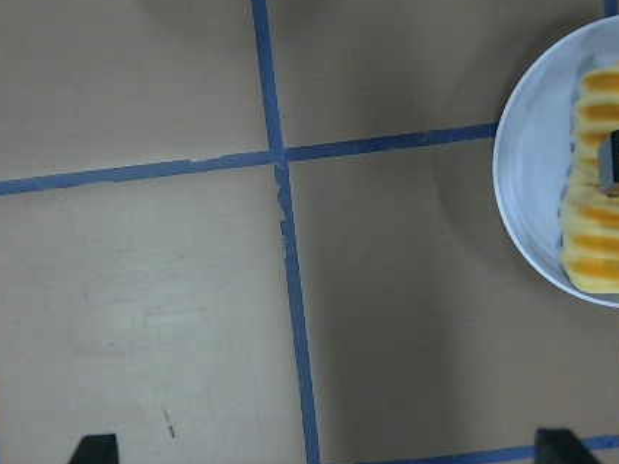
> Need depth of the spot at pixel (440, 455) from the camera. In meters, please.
Approximately 0.516 meters.
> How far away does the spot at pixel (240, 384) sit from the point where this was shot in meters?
Approximately 0.502 meters.
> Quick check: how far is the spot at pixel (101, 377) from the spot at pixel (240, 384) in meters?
Approximately 0.102 meters.
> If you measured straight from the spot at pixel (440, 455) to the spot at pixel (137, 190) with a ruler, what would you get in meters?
Approximately 0.296 meters.
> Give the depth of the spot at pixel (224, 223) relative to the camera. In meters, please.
Approximately 0.485 meters.
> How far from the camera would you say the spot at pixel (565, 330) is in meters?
Approximately 0.507 meters.
